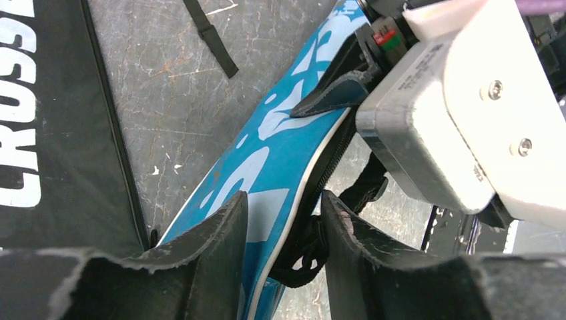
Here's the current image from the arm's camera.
- left or right: gripper position relative to the blue cover at (x=262, y=167) in the image?
= right
- In the image, is the black webbing strap at (x=209, y=36) up or down from the blue cover at (x=262, y=167)?
= up
- Benchmarked against the blue cover at (x=262, y=167), is the black webbing strap at (x=209, y=36) farther or closer from the viewer's standpoint?
= farther
- From the camera's view, is the black webbing strap at (x=209, y=36) to the left of my hand?
= yes
